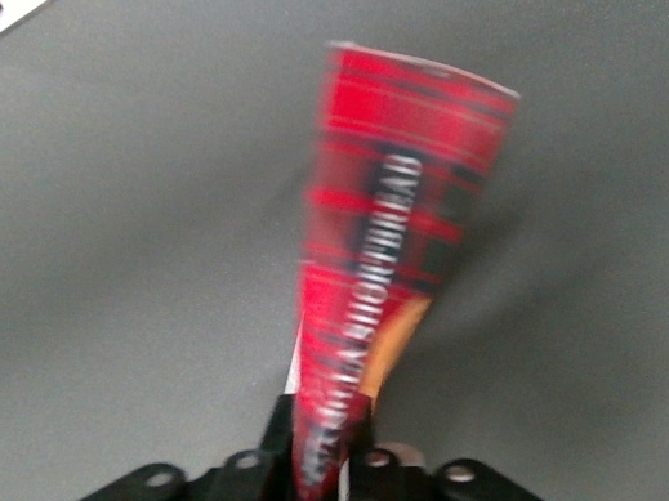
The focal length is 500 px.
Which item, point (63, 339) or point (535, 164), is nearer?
point (535, 164)

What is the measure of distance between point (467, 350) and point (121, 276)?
0.519 ft

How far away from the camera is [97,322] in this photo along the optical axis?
9.19 inches

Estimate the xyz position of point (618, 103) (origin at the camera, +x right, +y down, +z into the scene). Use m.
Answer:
(0.118, -0.061, 0.202)

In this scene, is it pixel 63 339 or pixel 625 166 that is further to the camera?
pixel 63 339

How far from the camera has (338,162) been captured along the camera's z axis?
13.9 centimetres

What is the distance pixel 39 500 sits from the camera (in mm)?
240

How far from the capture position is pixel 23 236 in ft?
0.776

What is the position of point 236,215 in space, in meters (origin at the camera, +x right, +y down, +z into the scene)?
(-0.043, -0.015, 0.224)

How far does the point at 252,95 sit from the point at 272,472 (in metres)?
0.161

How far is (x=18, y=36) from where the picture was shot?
0.766 ft

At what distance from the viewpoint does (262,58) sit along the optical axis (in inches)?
8.67

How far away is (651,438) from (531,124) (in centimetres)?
14.3

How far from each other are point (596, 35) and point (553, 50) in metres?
0.018

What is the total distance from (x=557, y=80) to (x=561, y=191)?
0.046 meters

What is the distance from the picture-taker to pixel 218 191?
224mm

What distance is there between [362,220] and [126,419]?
0.547 ft

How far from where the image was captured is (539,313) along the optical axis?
0.685ft

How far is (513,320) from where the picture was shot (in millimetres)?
210

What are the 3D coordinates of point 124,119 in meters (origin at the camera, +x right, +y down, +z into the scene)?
(-0.094, -0.059, 0.229)
